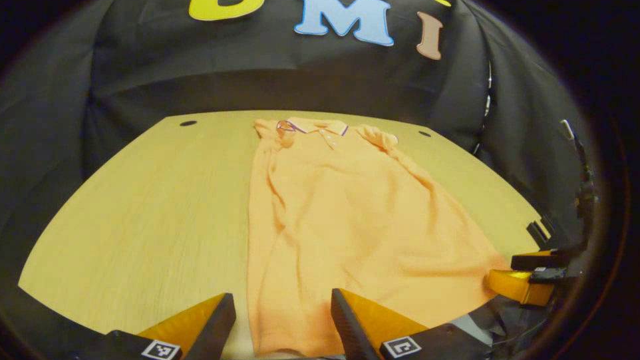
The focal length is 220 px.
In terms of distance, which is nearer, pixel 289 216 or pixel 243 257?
pixel 243 257

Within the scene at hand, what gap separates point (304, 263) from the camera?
19.4cm

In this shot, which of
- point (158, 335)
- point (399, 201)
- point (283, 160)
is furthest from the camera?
point (283, 160)

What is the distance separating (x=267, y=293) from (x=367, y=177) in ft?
0.947

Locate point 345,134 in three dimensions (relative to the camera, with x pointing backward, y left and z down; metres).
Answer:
(-0.587, -0.075, -0.145)

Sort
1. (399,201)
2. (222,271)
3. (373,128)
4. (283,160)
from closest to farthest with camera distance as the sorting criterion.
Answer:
(222,271), (399,201), (283,160), (373,128)

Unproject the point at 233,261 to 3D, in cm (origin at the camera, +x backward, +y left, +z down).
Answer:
(-19.2, 8.7, 9.5)

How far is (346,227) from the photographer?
261mm

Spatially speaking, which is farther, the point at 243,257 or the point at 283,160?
the point at 283,160

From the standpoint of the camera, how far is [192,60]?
0.584 m

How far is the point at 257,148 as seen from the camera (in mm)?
449

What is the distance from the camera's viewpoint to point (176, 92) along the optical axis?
2.084 feet

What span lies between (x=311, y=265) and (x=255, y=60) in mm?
786

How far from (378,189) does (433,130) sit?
853 mm

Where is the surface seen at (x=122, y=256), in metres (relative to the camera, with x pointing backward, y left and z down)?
(-0.152, 0.227, 0.096)

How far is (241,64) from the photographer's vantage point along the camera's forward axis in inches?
25.42

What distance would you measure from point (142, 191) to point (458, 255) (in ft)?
1.646

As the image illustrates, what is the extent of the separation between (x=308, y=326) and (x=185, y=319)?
10.0cm

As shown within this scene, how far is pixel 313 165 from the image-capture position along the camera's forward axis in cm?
39.8

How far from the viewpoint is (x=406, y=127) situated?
2.765ft

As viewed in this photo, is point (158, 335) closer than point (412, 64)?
Yes

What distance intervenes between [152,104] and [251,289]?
906 mm

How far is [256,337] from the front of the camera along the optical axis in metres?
0.122
